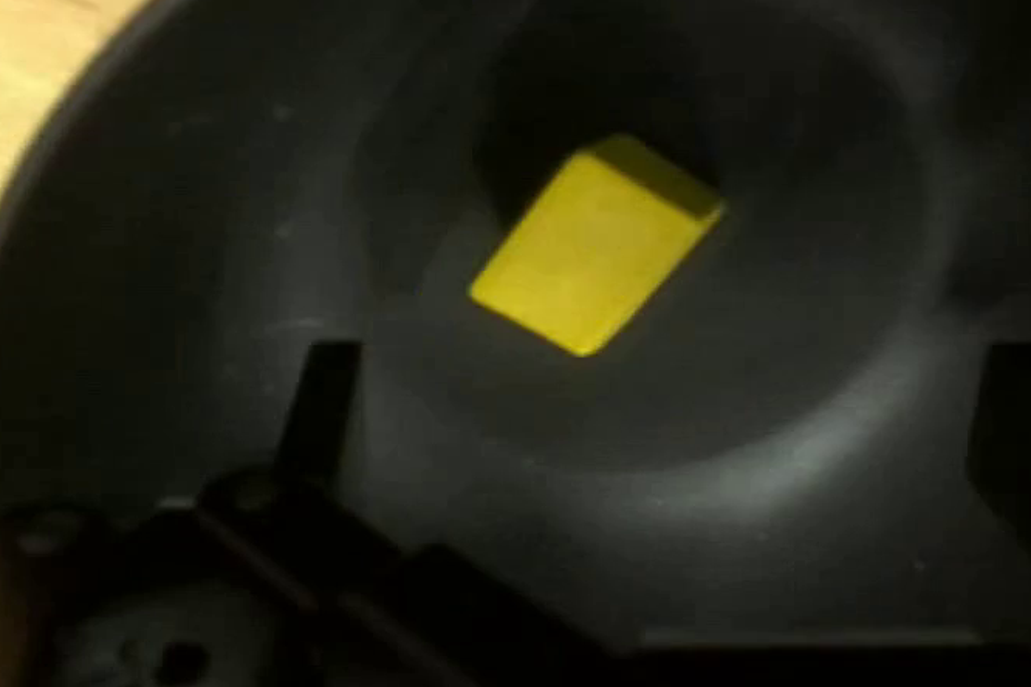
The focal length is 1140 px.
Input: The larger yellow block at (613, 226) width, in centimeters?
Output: Close to 2.1 centimeters.
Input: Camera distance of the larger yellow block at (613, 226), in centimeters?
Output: 15.1 centimeters from the camera.
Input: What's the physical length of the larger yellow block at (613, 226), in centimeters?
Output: Around 3.0 centimeters, longest side.
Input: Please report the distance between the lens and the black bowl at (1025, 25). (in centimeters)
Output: About 14.2 centimeters from the camera.
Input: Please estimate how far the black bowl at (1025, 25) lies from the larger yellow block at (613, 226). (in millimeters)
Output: Looks like 57 millimeters.
